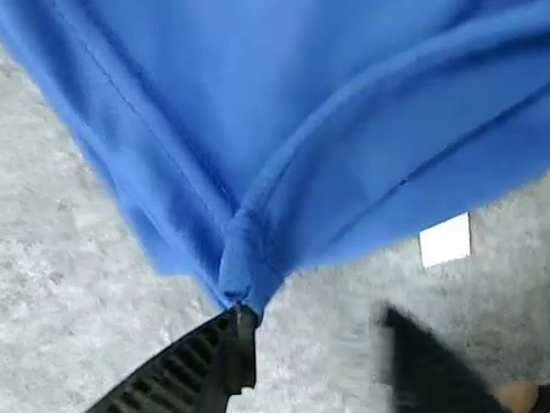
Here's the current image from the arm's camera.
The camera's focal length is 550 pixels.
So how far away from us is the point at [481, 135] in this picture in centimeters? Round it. 14 cm
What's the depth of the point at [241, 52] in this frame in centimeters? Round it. 14 cm
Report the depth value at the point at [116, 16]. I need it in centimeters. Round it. 15 cm
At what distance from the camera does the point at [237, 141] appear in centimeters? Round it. 15 cm
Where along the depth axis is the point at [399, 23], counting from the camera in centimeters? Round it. 14 cm
